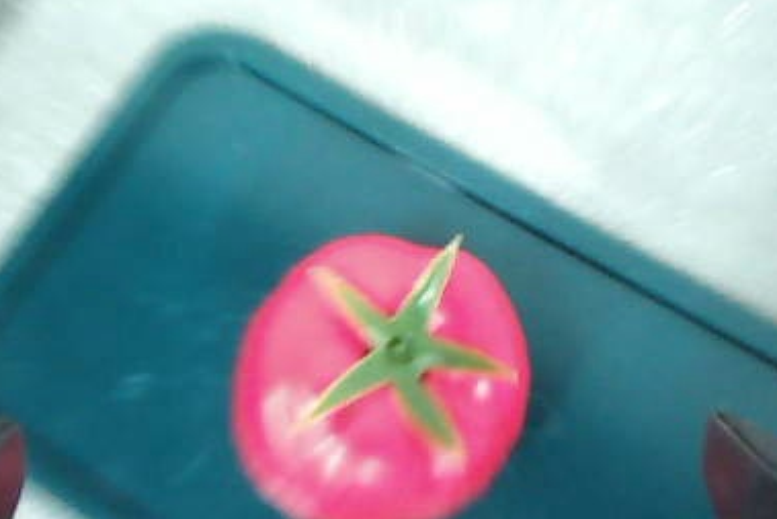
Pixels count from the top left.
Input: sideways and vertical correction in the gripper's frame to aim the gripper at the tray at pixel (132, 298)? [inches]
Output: 3.0 left and 2.3 down
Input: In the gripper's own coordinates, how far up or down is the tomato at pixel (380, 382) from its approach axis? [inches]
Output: 1.7 down
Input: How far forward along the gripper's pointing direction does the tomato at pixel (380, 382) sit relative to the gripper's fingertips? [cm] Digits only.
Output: 8.9
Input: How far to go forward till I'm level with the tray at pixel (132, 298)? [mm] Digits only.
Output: 167
